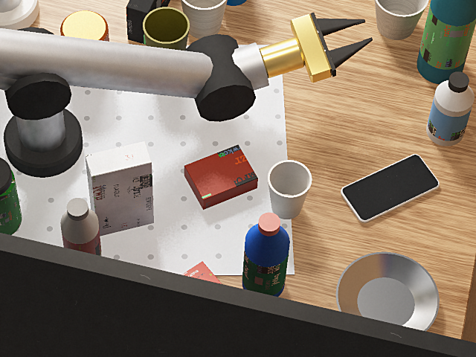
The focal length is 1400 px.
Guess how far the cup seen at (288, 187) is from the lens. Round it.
2.1 metres

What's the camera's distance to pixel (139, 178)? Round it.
2.0 metres

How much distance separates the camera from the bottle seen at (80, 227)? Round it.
2.0 metres

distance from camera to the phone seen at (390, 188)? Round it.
2.1 metres

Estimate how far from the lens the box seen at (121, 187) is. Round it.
2.0 metres

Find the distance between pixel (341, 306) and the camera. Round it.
2.0 metres

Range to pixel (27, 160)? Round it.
2.1 metres

